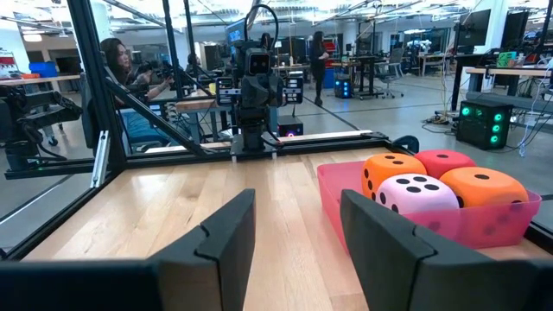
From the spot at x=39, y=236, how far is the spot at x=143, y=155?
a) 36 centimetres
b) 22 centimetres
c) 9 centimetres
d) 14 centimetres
a
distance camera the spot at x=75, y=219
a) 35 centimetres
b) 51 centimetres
b
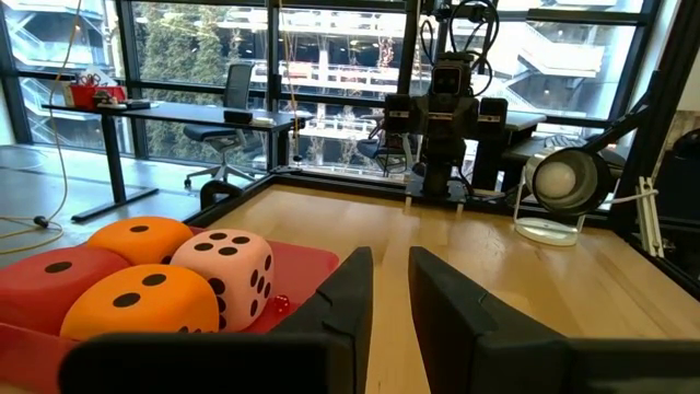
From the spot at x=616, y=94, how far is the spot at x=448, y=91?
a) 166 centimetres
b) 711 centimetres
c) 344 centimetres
c
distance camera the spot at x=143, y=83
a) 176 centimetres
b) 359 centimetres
b
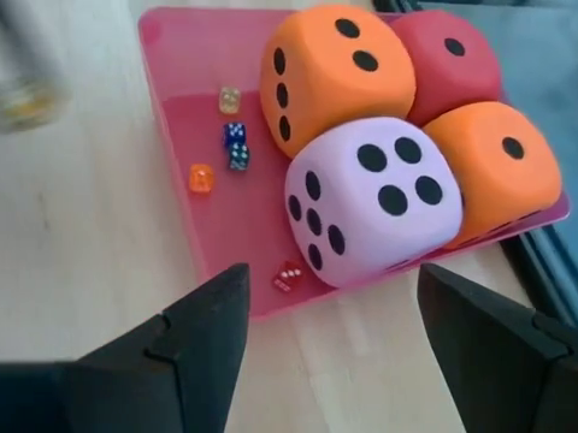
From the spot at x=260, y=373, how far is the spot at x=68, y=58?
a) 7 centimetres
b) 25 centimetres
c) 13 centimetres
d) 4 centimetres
b
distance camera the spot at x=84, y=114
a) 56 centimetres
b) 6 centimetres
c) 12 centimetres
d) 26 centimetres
d
